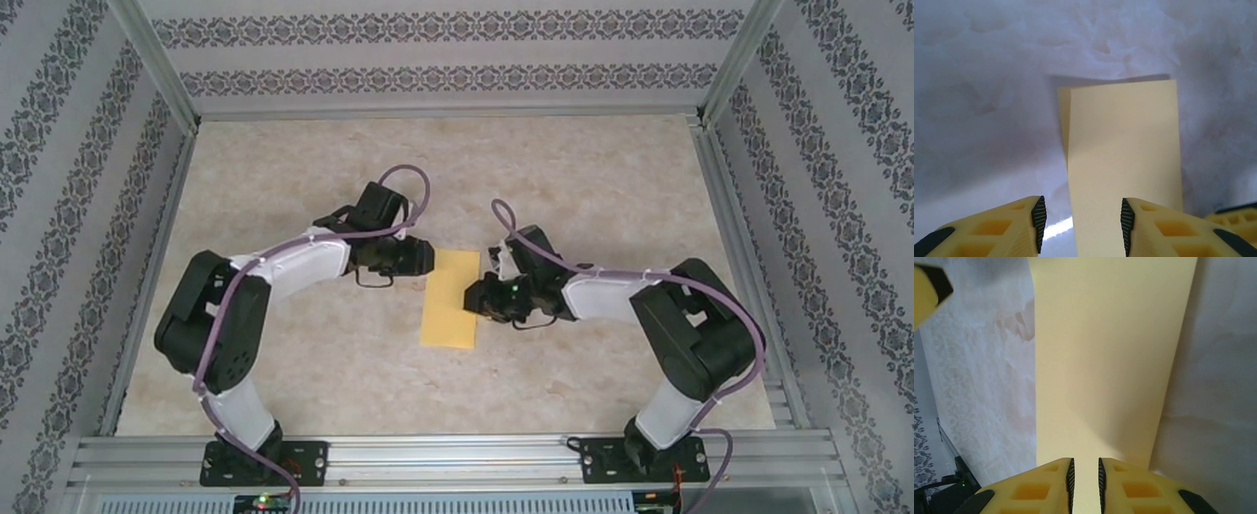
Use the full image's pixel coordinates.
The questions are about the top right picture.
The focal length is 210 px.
Side of the sheet at 1125,161 with respect to the end effector: left or right?
(1) left (2) right
Answer: (2) right
What forward advance puts the fingertips level with the sheet at 1125,161?
(1) 2.4 centimeters (2) 4.0 centimeters (3) 6.5 centimeters
Answer: (3) 6.5 centimeters
